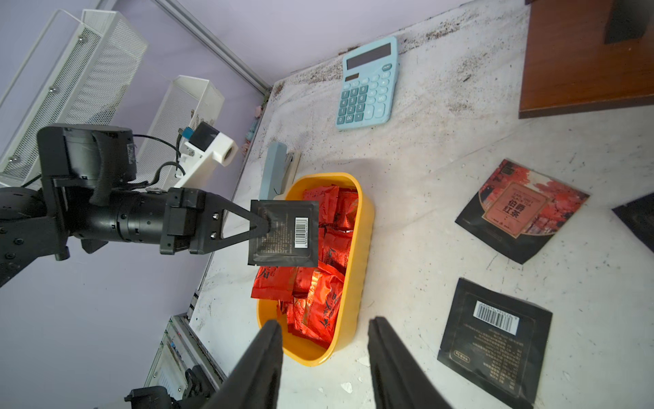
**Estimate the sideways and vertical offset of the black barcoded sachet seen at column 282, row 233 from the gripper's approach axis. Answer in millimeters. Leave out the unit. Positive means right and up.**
(-52, -76)

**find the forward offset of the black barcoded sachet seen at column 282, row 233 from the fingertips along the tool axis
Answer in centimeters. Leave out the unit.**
17.6

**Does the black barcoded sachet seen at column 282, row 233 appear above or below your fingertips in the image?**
above

